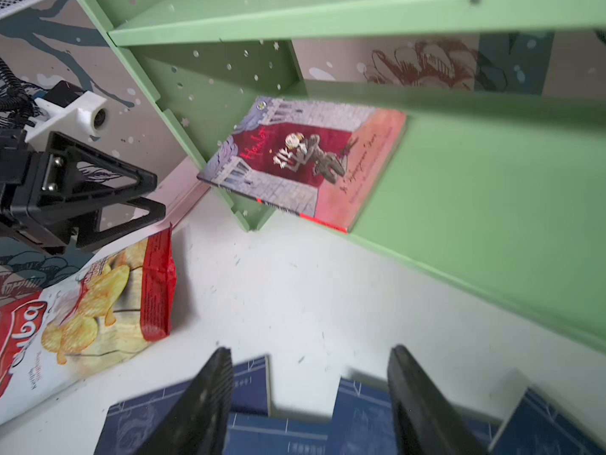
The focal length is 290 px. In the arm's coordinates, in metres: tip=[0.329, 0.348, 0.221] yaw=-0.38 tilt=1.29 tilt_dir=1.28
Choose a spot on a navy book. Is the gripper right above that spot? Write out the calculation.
Navy book: pixel (537, 430)
Spot straight below the gripper: (355, 418)
Gap right in the picture ≈ 0.110 m
Gap up in the picture ≈ 0.008 m, ignoring height (the point only appears below the landing spot because of the viewpoint)
Picture right, in the arm's axes = (cos(yaw), sin(yaw)) = (cos(-0.38), sin(-0.38)) = (0.929, -0.371)
Picture up, in the arm's axes = (-sin(yaw), cos(yaw)) = (0.371, 0.929)
Move = gap right × picture right + gap up × picture up = 0.110 × (0.929, -0.371) + 0.008 × (0.371, 0.929) = (0.105, -0.033) m
New position = tip + move = (0.329, 0.348) + (0.105, -0.033) = (0.434, 0.315) m
Length of the move = √(0.105² + (-0.033)²) = 0.110 m
Lined up (within 0.02 m)? 0.110 ≥ 0.02, so no
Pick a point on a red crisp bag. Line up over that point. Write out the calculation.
Red crisp bag: pixel (81, 326)
Spot straight below the gripper: (355, 418)
Gap right in the picture ≈ -0.329 m
Gap up in the picture ≈ 0.111 m
Picture right, in the arm's axes = (cos(yaw), sin(yaw)) = (cos(-0.38), sin(-0.38)) = (0.929, -0.371)
Picture up, in the arm's axes = (-sin(yaw), cos(yaw)) = (0.371, 0.929)
Move = gap right × picture right + gap up × picture up = -0.329 × (0.929, -0.371) + 0.111 × (0.371, 0.929) = (-0.264, 0.225) m
New position = tip + move = (0.329, 0.348) + (-0.264, 0.225) = (0.065, 0.573) m
Length of the move = √((-0.264)² + 0.225²) = 0.347 m
Lined up to begin with (within 0.02 m)? 0.347 ≥ 0.02, so no
